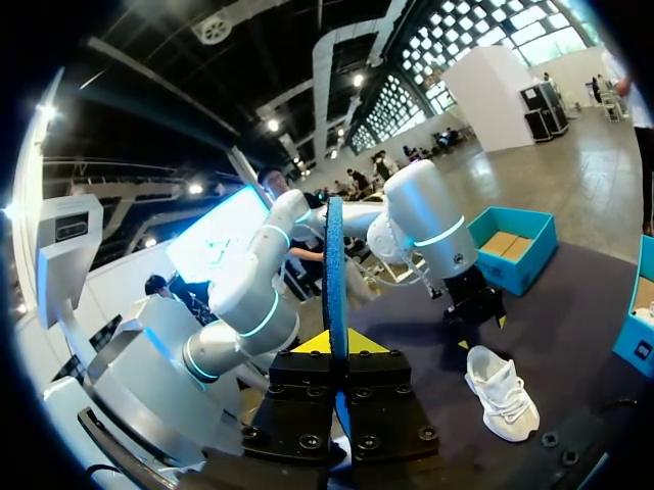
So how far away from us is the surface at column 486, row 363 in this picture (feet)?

1.2 ft.

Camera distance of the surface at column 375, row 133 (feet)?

Looks like 22.0 ft.

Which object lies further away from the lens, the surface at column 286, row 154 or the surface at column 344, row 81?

Probably the surface at column 286, row 154.

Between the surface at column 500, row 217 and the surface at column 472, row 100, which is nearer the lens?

The surface at column 500, row 217 is the nearer one.

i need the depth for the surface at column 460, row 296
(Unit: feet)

Its depth is about 1.1 ft.

